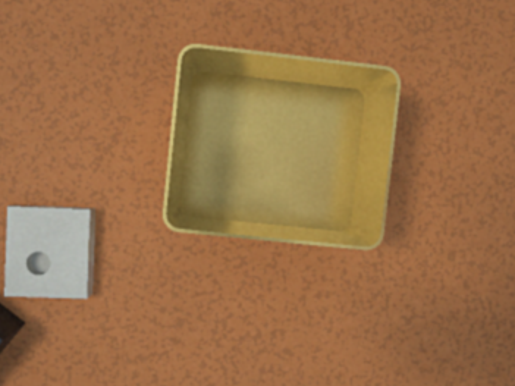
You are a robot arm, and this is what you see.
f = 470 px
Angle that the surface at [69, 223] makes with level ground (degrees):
0
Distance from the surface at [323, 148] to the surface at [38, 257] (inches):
10
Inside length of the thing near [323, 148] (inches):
6
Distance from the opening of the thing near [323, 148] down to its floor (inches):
3
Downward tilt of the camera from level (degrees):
86
